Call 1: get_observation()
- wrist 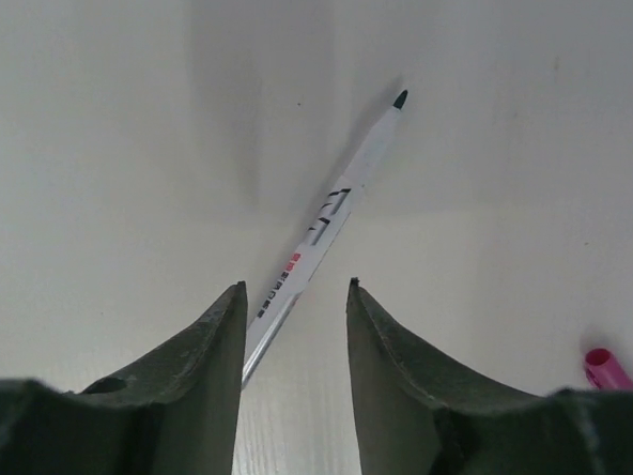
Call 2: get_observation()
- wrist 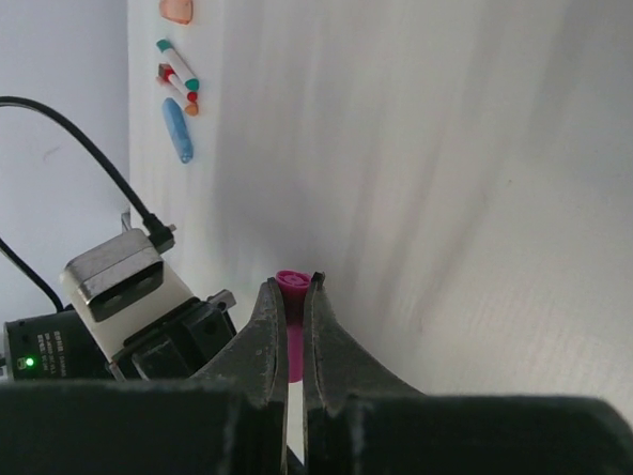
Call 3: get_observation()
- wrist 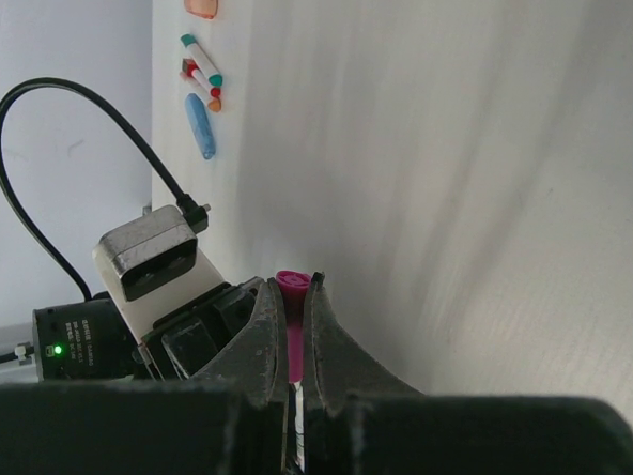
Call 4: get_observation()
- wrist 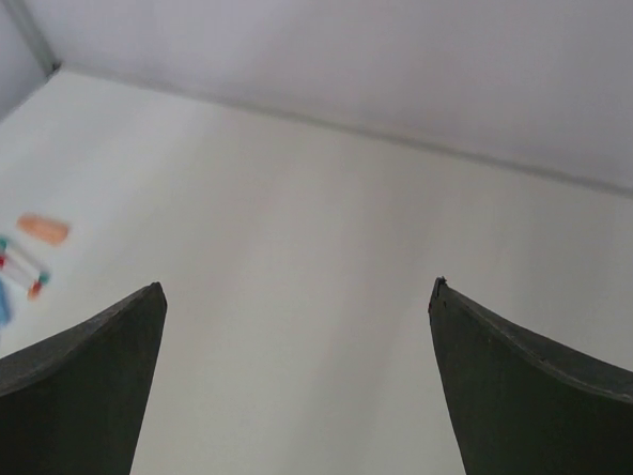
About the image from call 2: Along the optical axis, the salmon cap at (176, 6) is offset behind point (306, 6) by 17.7 cm.
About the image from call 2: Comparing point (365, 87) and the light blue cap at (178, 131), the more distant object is the light blue cap at (178, 131).
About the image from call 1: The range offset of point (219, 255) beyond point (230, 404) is 6.8 cm.
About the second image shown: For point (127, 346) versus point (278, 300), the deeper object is point (127, 346).
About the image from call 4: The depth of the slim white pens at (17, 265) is 62.6 cm.
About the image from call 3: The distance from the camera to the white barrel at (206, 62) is 46.6 cm.
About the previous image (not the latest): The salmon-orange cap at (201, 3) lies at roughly 45.0 cm from the camera.
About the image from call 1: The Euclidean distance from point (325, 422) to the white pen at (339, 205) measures 9.4 cm.
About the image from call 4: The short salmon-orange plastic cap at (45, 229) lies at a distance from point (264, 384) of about 41.1 cm.
